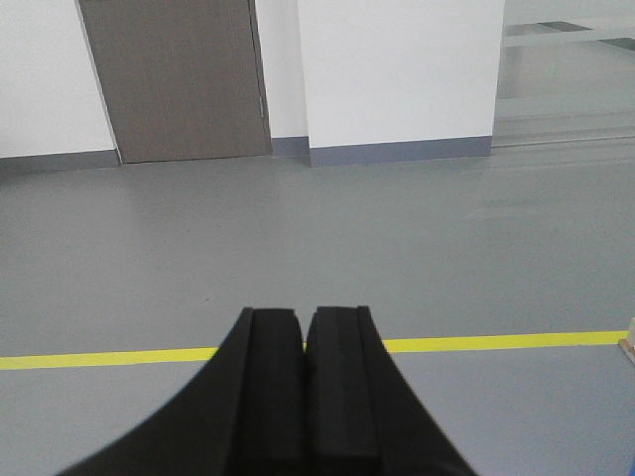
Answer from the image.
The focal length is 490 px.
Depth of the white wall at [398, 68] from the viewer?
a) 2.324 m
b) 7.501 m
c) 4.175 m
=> a) 2.324 m
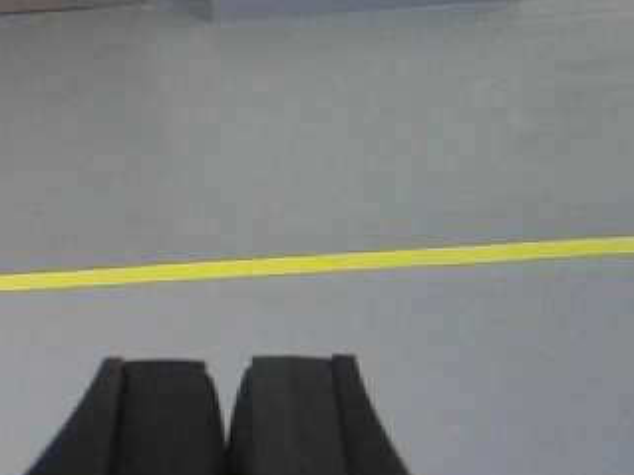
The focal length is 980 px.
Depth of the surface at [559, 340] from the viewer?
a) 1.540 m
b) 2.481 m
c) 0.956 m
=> a) 1.540 m
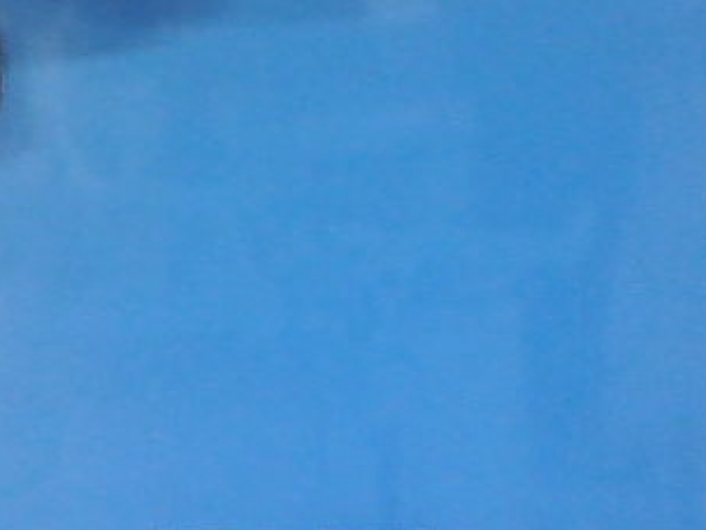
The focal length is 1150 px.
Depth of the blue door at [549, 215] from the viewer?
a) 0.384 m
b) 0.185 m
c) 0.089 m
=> a) 0.384 m
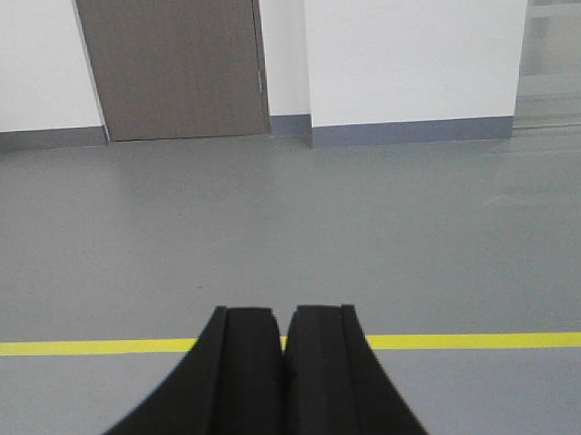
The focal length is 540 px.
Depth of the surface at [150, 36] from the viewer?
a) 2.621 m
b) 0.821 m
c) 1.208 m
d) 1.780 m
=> a) 2.621 m
